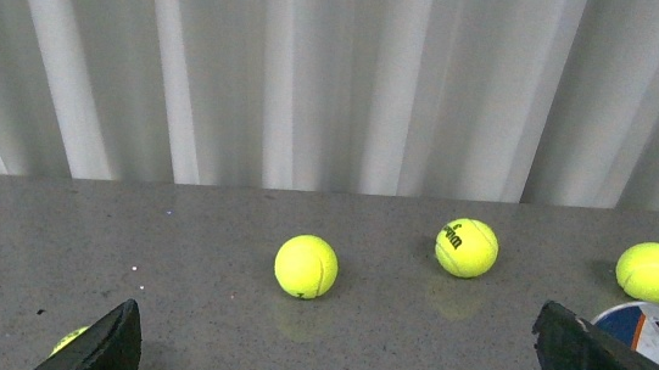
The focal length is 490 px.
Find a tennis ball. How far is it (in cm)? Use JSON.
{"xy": [306, 261], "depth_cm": 49.7}
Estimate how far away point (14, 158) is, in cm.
74.5
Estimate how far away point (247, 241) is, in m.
0.620
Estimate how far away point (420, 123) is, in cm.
67.9
